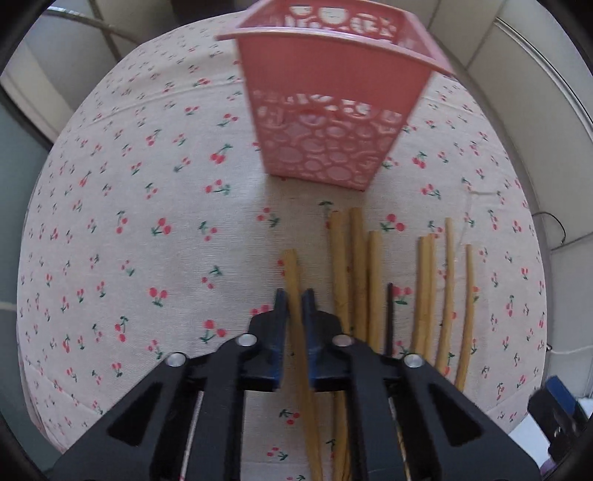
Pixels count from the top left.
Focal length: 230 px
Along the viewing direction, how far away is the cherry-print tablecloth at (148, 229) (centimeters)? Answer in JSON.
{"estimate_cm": 13.1}

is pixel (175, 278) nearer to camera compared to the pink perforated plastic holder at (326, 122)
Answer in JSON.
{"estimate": false}

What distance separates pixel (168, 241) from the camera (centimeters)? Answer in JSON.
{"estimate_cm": 13.0}

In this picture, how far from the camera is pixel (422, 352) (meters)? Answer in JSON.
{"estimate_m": 0.113}

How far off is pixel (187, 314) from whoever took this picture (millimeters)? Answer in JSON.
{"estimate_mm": 119}

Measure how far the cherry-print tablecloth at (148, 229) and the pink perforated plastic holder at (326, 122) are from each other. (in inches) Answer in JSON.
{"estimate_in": 5.1}

